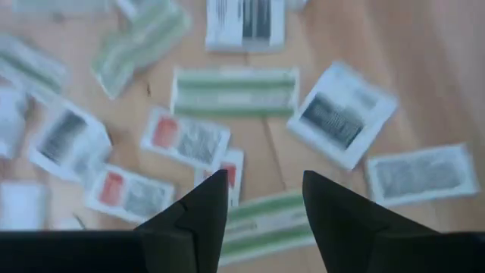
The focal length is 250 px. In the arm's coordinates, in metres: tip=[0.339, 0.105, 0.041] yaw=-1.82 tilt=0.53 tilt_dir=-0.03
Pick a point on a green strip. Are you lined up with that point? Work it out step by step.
Green strip: at (246, 245)
Where the gripper would land: (271, 178)
Error right in the image ≈ -0.016 m
Error up in the image ≈ -0.042 m
Image right, in the arm's axes = (cos(yaw), sin(yaw)) = (cos(-1.82), sin(-1.82)) = (-0.247, -0.969)
Image up, in the arm's axes = (-sin(yaw), cos(yaw)) = (0.969, -0.247)
Move = error right × image right + error up × image up = -0.016 × (-0.247, -0.969) + (-0.042) × (0.969, -0.247) = (-0.037, 0.026) m
Goal = tip + move = (0.339, 0.105) + (-0.037, 0.026) = (0.302, 0.131) m
Distance to move = √((-0.037)² + 0.026²) = 0.045 m
Lined up (within 0.02 m)? 0.045 ≥ 0.02, so no
